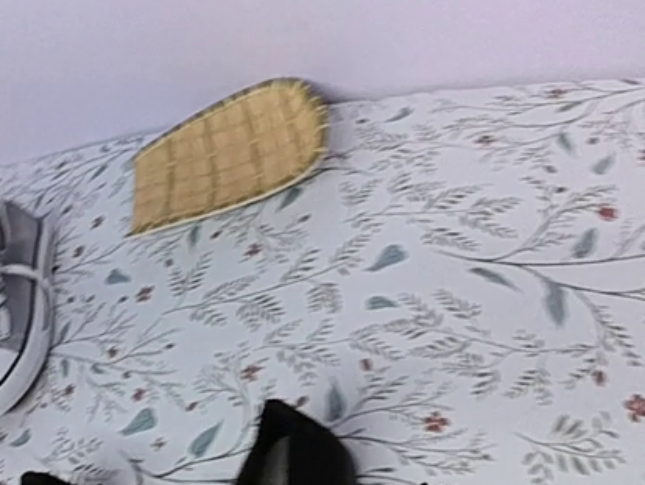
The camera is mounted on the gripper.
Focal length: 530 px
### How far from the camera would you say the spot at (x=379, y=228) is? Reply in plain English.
The z-distance from the camera to the spot at (x=379, y=228) is 42.0 centimetres.

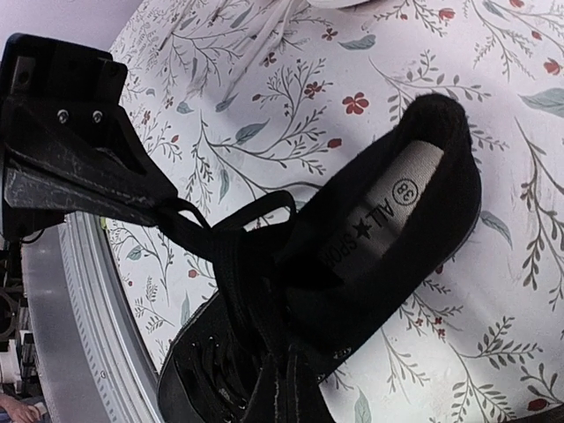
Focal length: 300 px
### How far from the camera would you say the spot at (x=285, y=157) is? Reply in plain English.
The z-distance from the camera to the spot at (x=285, y=157) is 20.0 centimetres.

